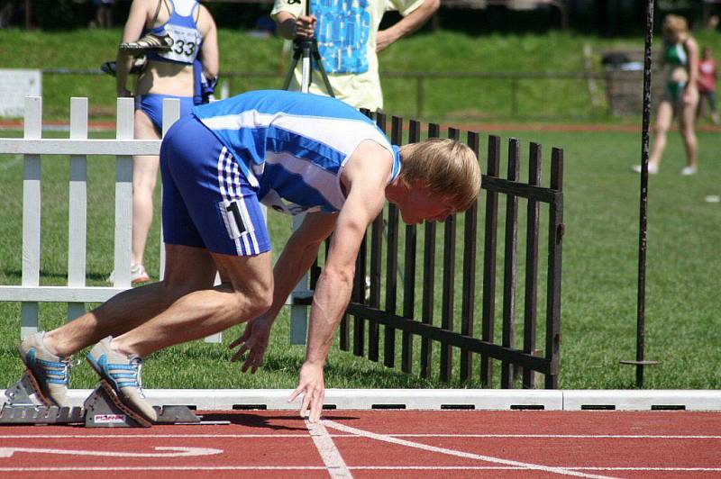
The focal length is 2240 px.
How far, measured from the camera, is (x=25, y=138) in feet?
38.4

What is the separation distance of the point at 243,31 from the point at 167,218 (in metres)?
66.2

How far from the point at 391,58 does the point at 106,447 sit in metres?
66.1

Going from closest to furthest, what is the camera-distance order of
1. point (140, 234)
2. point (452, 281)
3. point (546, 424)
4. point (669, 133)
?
point (546, 424), point (452, 281), point (140, 234), point (669, 133)

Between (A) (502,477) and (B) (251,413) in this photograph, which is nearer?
(A) (502,477)

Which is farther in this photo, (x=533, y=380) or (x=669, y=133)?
(x=669, y=133)

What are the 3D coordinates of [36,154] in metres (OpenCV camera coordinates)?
(-1.71, -0.45, 11.81)

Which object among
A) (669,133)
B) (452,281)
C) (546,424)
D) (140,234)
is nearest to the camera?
(546,424)

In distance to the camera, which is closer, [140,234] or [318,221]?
[318,221]

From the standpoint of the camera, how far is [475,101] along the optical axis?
221 feet

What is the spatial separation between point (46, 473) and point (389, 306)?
14.6 feet

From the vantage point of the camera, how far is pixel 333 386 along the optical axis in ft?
36.4

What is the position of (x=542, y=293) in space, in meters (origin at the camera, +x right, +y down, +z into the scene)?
(1.38, 0.41, 17.08)

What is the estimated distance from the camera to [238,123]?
8.62 m

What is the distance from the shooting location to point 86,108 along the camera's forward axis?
11.8 meters

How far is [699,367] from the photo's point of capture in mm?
12711

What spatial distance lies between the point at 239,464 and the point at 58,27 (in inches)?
2390

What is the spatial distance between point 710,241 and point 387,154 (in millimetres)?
14389

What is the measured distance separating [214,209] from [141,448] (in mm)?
957

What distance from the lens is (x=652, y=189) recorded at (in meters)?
31.2

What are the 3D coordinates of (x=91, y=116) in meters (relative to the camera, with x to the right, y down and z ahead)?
(-6.16, -2.82, 51.34)

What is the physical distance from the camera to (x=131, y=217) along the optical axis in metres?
12.1

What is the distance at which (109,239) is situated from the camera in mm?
18875
